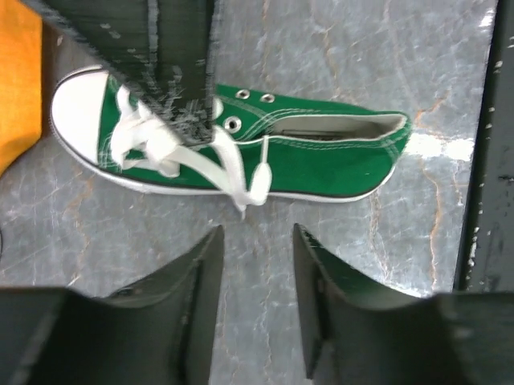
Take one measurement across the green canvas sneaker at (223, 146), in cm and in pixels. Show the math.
Actual size ≈ 24.9 cm
Opposite edges: (51, 120), (392, 173)
Size in pixels = √((392 − 51)² + (173 − 120)²) = 345 px
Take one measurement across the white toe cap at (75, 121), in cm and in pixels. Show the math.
Actual size ≈ 6.0 cm
Opposite edges: (72, 149), (82, 71)
Size in pixels = √((82 − 72)² + (149 − 71)²) = 79 px
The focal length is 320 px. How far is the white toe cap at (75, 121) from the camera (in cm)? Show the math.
Distance = focal length × actual size / size in pixels = 320 × 6.0 / 79 = 24.3 cm
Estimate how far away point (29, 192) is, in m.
0.28
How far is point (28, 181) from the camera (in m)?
0.28
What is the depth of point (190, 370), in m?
0.08
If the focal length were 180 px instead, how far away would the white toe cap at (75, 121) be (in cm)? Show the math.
Distance = focal length × actual size / size in pixels = 180 × 6.0 / 79 = 13.7 cm
